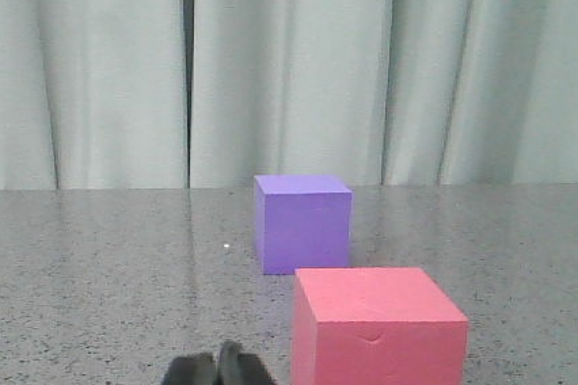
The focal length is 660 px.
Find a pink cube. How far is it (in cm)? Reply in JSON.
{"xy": [380, 335], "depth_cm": 26.0}
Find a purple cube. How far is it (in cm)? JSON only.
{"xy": [301, 210], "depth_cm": 45.7}
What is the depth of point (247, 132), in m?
0.722
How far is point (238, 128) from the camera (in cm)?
71.7
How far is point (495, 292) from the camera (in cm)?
44.1
